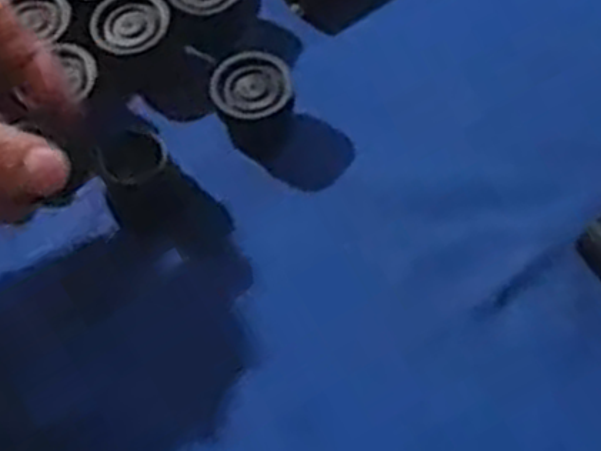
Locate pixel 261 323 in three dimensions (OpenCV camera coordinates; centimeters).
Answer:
(-1.6, 4.0, 44.8)

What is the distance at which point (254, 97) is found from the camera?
46.6 centimetres

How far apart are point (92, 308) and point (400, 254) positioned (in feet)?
0.431

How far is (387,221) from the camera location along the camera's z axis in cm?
46.5

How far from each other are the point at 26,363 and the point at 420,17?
24.5 cm

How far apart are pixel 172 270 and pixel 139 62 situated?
110mm

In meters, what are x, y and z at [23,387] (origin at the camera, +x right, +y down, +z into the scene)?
(-0.111, 0.065, 0.440)

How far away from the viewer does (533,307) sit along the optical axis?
43.6 cm

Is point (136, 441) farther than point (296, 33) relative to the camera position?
No

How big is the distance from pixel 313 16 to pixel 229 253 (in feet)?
0.436

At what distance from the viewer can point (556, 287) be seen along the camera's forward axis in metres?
0.438

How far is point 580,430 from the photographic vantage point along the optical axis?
1.345 ft

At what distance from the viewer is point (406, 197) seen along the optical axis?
47.1 cm

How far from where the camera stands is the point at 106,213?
47.3cm

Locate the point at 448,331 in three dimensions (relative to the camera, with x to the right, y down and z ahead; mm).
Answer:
(61, 43, 435)

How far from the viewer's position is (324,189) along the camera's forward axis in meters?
0.476

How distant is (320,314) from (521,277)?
85mm

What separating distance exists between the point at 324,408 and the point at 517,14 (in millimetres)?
222

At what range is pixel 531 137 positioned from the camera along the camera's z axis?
483 mm
